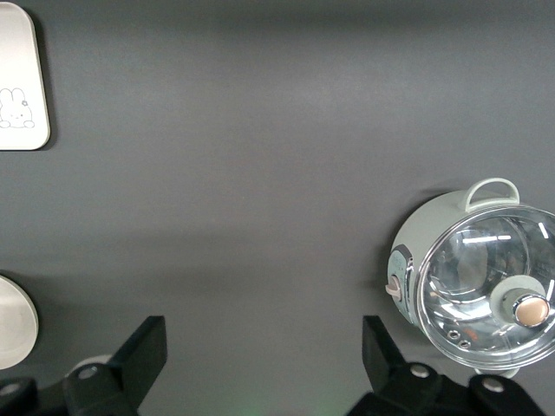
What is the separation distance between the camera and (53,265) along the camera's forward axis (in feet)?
2.00

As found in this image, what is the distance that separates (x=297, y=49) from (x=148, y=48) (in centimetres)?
23.5

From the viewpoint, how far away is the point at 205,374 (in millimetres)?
649

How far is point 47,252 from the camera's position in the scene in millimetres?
603

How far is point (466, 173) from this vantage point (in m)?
0.56

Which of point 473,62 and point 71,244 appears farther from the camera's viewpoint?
point 71,244

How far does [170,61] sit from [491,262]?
24.10 inches

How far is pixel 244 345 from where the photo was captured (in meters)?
0.63

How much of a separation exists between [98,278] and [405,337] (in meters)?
0.58

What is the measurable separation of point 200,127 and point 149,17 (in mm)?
183

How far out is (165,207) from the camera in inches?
22.85

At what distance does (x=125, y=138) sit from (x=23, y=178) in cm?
19.7

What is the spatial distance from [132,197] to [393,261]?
449 millimetres

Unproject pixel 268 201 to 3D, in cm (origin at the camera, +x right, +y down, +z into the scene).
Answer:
(-1.9, -1.3, 57.4)

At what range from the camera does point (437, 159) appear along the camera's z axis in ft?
1.81

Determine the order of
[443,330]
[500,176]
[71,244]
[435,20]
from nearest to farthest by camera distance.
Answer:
[443,330] < [435,20] < [500,176] < [71,244]

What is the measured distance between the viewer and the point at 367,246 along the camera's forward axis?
58.7 centimetres

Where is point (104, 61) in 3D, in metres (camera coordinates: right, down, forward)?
(-0.280, -0.237, 0.532)

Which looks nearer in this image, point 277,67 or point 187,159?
point 277,67

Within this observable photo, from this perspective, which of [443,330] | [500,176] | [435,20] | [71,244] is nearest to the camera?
[443,330]

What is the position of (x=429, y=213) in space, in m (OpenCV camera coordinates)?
(0.229, 0.007, 0.512)

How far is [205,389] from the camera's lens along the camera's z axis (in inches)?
25.84

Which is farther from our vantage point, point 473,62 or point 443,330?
point 473,62
